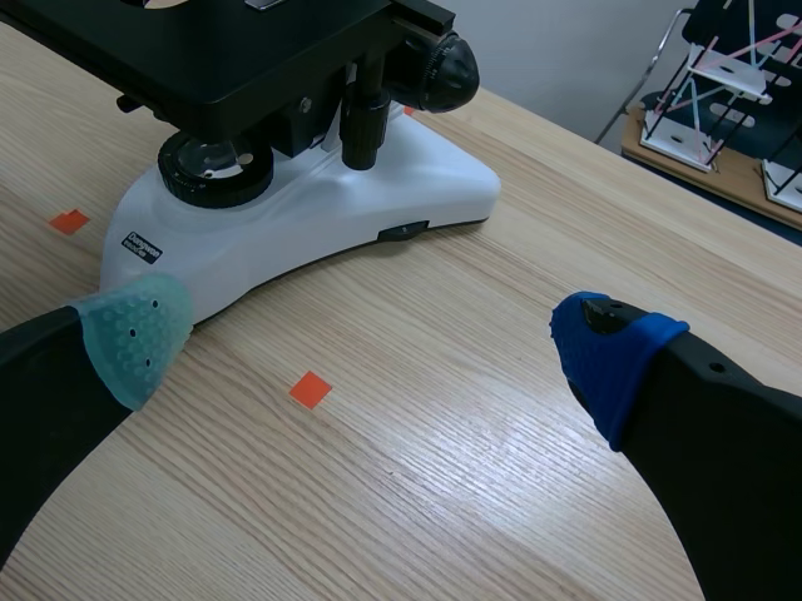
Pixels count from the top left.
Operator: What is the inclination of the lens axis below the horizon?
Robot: 55 deg
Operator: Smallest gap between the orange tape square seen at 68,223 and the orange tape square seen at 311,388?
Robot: 197 mm
